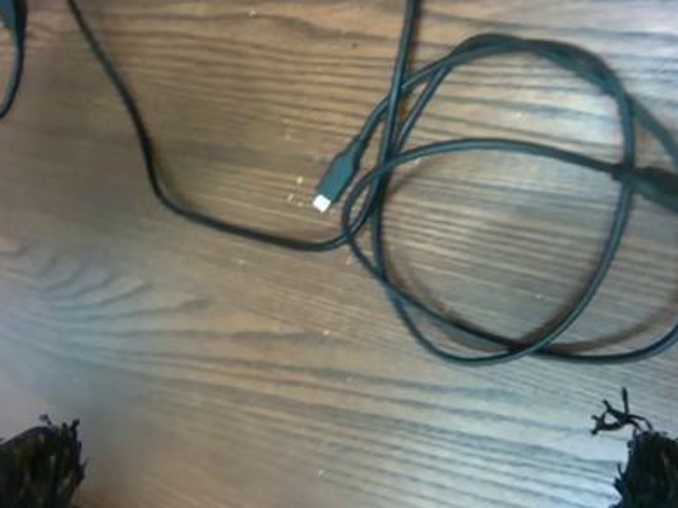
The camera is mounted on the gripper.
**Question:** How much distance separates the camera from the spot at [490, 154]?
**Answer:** 23.6 centimeters from the camera.

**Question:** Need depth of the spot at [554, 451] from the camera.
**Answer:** 24.5 centimeters, roughly.

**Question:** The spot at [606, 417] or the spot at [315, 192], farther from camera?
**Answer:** That would be the spot at [315, 192].

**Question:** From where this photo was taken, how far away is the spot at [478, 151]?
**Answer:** Around 23.9 centimeters.

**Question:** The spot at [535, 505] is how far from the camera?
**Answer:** The depth is 25.3 centimeters.

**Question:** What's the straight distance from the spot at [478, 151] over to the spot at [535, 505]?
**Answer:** approx 16.3 centimeters

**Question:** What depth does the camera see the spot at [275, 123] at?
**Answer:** 28.8 centimeters or so.

